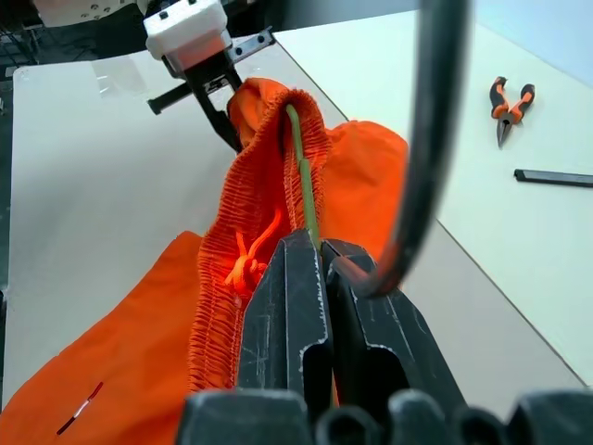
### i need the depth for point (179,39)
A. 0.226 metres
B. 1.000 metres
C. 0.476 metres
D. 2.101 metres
A

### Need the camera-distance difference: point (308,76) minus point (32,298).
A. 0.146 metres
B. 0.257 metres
B

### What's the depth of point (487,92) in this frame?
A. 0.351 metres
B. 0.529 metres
B

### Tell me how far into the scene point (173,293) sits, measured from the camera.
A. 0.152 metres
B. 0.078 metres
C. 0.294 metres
C

